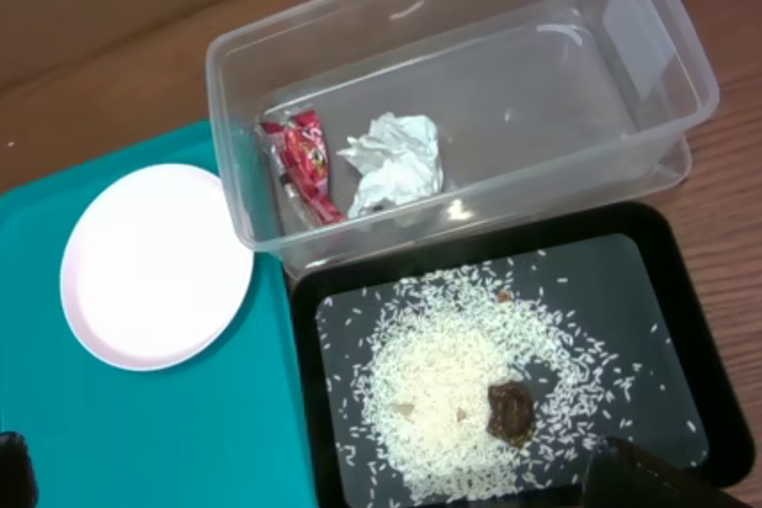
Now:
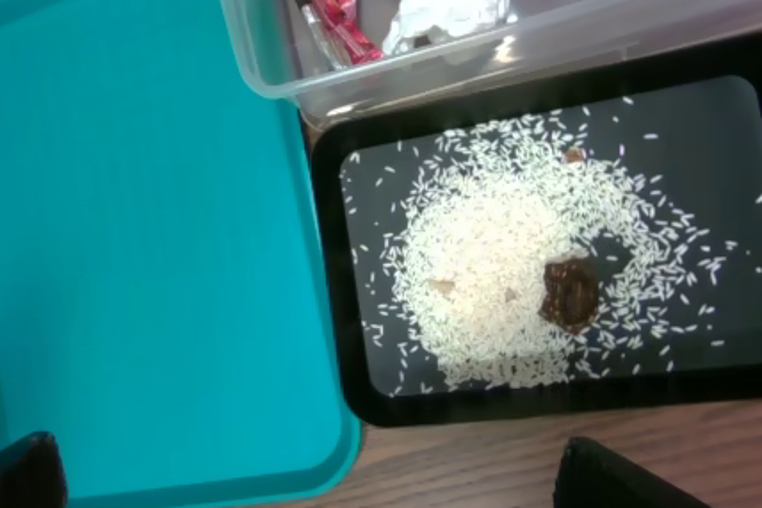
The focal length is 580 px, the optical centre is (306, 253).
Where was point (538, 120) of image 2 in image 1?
[474, 269]
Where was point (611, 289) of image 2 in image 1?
[545, 407]
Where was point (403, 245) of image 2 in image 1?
[369, 374]
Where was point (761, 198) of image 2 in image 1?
[654, 328]
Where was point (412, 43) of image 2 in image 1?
[370, 211]
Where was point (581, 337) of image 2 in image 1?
[524, 451]
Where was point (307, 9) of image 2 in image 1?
[288, 187]
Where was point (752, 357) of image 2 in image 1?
[670, 464]
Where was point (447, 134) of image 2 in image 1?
[402, 282]
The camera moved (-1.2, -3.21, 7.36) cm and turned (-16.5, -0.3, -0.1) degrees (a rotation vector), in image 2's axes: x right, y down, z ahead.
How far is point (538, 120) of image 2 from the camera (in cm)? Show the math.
In image 1: (474, 269)
Lens distortion: small
Without the rotation = (474, 269) rotated by (16.5, 0.3, 0.1) degrees = (483, 99)
Disparity in x = 483 - 538 = -55 px
Pixels from centre = 483 - 306 = 177 px
Depth = (focal length * move right - pixels from centre * move ahead) / disparity = (580 * (-1.2) - 177 * 7.36) / (-55) = (-696 - 1302.72) / (-55) = -1998.72 / (-55) = 36.3 cm
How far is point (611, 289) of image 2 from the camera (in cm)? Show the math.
In image 1: (545, 407)
Lens distortion: small
Without the rotation = (545, 407) rotated by (16.5, 0.3, 0.1) degrees = (540, 237)
Disparity in x = 540 - 611 = -71 px
Pixels from centre = 540 - 306 = 234 px
Depth = (focal length * move right - pixels from centre * move ahead) / disparity = (580 * (-1.2) - 234 * 7.36) / (-71) = (-696 - 1722.24) / (-71) = -2418.24 / (-71) = 34.1 cm
